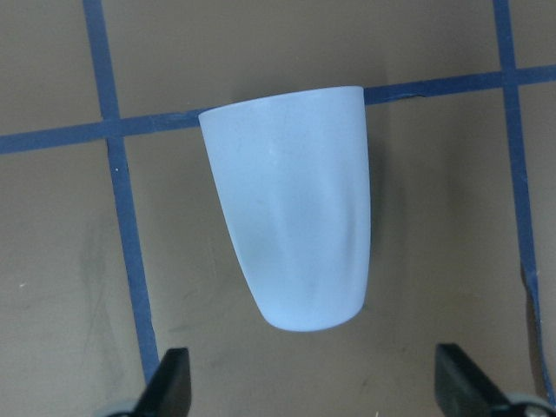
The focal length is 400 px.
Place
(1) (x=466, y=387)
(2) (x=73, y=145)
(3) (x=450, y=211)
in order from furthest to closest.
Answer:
(3) (x=450, y=211) → (2) (x=73, y=145) → (1) (x=466, y=387)

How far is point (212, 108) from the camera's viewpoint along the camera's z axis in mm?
229

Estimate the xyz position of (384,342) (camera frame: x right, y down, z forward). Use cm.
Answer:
(6.4, 8.2, 24.8)

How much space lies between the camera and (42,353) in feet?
0.756

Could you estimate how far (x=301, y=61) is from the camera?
23.1cm

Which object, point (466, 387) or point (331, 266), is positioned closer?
point (466, 387)

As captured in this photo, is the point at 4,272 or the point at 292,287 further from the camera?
the point at 4,272

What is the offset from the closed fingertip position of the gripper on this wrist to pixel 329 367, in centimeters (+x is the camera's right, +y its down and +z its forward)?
(1.9, 3.9, 8.6)

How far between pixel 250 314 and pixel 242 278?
0.023m

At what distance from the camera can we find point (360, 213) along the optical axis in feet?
0.606

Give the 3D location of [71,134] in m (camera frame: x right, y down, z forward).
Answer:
(-0.115, -0.041, 0.223)

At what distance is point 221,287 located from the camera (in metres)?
0.237

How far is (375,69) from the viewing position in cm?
23.5

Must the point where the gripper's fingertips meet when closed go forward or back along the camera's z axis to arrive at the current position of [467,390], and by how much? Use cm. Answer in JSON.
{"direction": "back", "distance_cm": 4.1}

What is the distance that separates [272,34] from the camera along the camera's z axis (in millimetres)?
229

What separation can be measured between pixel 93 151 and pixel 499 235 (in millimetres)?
245

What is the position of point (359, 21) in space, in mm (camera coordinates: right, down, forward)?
(46, -108, 232)

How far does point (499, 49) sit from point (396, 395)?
0.219 m

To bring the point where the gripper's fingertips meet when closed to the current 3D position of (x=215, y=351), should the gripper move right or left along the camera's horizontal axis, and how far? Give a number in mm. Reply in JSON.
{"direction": "left", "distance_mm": 50}

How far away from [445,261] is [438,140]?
0.241 feet

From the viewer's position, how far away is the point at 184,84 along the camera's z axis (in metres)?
0.226

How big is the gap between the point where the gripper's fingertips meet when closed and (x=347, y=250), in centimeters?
4.8

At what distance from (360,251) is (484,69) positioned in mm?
144

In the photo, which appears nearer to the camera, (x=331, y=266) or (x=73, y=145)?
(x=331, y=266)

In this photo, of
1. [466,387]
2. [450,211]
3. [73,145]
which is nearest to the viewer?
[466,387]

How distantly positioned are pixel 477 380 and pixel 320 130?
0.105m

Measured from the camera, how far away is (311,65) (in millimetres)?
232
